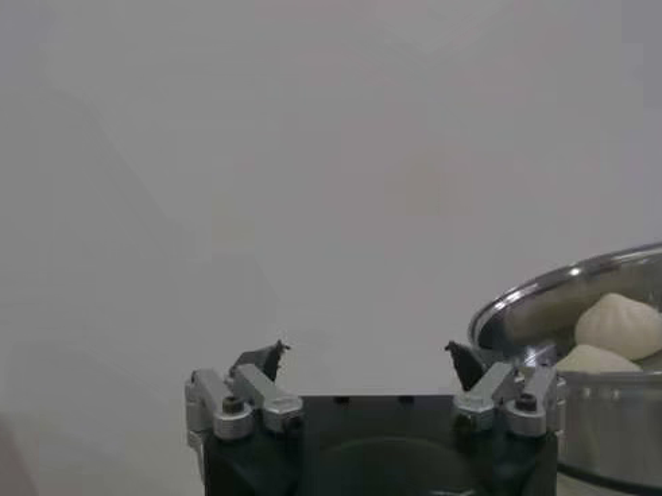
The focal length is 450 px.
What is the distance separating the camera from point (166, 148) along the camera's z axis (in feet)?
1.938

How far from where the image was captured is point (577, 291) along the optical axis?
447 mm

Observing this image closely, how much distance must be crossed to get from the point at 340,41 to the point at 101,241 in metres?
0.414

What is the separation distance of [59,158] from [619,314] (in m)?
0.673

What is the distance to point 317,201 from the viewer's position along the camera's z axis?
0.602 metres

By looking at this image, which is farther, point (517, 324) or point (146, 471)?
point (146, 471)

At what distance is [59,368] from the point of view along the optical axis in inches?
24.48

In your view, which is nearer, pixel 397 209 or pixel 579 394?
pixel 579 394

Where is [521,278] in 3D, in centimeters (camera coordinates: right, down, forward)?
(27.1, 4.3, 62.3)

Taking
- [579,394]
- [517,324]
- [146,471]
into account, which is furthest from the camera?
[146,471]

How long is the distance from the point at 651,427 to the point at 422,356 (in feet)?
1.348

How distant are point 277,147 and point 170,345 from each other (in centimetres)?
31.1

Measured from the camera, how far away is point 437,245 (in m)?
0.614

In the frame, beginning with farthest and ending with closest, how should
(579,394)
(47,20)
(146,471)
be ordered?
(146,471) → (47,20) → (579,394)

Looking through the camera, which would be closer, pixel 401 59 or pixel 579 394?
pixel 579 394

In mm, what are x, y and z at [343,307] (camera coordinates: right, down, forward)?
(17, 84, 622)

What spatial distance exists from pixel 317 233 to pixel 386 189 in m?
0.111

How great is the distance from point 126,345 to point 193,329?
0.096 m

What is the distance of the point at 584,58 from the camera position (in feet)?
1.942

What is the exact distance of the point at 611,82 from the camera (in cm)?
59.8

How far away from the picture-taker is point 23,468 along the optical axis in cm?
63.7

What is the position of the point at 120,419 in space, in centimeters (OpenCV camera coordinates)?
(-29.8, 24.4, 63.3)

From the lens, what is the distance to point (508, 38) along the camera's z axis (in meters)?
0.583
